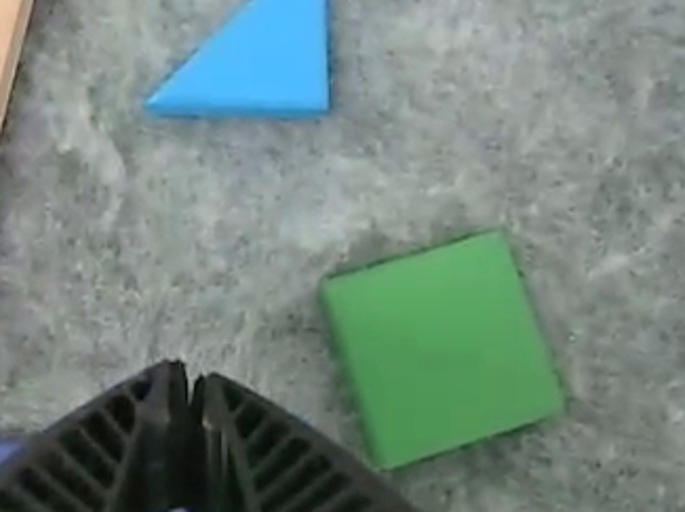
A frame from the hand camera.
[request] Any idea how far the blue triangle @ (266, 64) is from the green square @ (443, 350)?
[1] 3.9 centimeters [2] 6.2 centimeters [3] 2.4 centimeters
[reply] 2
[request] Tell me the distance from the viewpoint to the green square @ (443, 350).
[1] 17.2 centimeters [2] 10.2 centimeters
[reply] 1
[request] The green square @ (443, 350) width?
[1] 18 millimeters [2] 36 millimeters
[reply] 2
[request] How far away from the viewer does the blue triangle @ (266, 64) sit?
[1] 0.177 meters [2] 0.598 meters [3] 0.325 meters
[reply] 1
